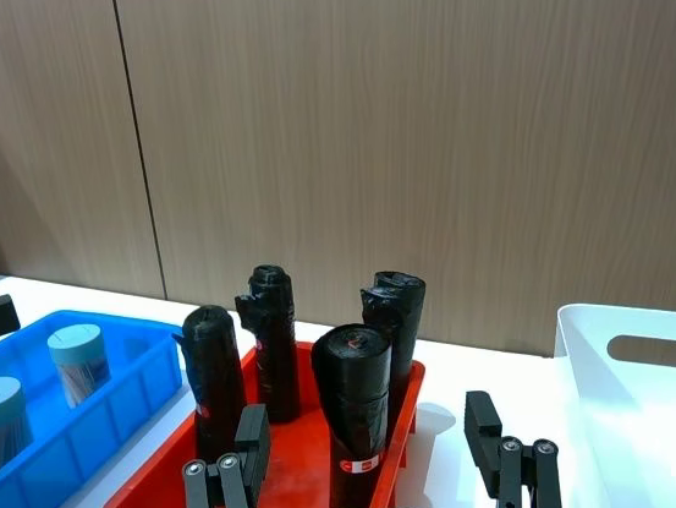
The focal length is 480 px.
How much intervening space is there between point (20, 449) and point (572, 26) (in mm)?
654

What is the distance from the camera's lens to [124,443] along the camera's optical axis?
0.469 m

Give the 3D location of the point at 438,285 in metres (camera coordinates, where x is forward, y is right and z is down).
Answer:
(0.612, 0.128, 0.041)

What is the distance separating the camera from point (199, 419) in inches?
14.78

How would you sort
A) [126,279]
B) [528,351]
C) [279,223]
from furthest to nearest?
[126,279] → [279,223] → [528,351]

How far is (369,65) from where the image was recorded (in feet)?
1.801

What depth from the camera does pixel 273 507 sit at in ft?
1.294

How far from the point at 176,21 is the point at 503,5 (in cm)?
39.4

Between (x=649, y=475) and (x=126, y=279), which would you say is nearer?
(x=649, y=475)

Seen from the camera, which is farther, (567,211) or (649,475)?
(567,211)

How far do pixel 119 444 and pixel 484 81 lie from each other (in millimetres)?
522

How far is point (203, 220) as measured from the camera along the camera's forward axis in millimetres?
701

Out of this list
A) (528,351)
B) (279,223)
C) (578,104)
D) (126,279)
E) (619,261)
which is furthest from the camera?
(126,279)

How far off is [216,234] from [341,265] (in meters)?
0.192

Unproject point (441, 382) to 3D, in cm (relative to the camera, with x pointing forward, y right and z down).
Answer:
(55.5, 12.1, 15.0)

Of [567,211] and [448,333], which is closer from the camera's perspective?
[567,211]

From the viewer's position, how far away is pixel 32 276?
0.865 metres

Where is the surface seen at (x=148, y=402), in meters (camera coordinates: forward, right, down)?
(0.500, -0.195, 0.153)

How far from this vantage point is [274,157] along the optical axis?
2.064ft

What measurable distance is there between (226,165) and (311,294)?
210mm

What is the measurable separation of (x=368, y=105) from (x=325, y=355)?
34.7 cm

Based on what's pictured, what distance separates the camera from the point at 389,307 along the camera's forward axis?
0.410 metres

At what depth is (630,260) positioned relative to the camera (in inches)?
20.50
